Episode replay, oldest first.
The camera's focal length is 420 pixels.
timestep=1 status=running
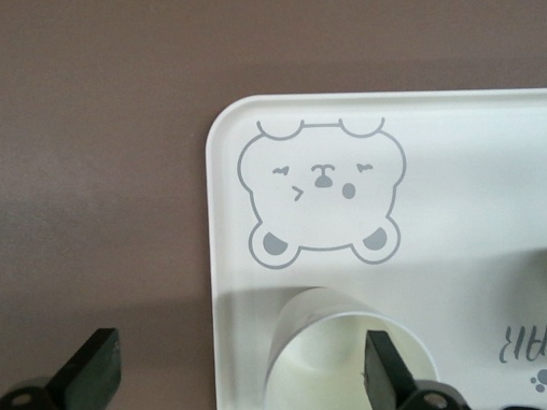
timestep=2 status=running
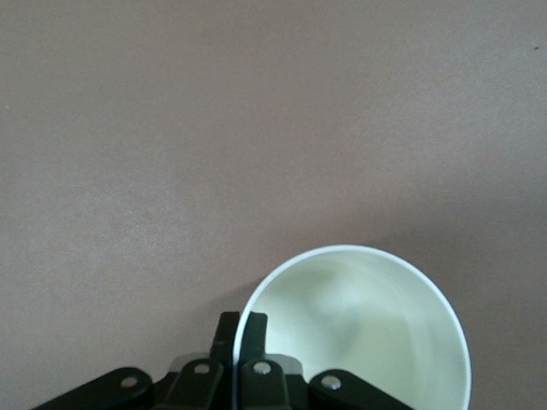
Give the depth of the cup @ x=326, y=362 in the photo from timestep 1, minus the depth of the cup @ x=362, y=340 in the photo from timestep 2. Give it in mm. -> 61 millimetres
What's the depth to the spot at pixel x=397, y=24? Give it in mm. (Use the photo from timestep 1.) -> 258 millimetres
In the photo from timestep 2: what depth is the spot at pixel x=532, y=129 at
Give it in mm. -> 215 millimetres
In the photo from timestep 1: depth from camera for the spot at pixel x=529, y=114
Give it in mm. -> 262 millimetres
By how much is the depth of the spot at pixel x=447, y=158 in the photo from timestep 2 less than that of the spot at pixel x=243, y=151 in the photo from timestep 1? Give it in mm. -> 37 millimetres
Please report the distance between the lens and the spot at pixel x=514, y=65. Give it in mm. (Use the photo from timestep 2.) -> 218 millimetres
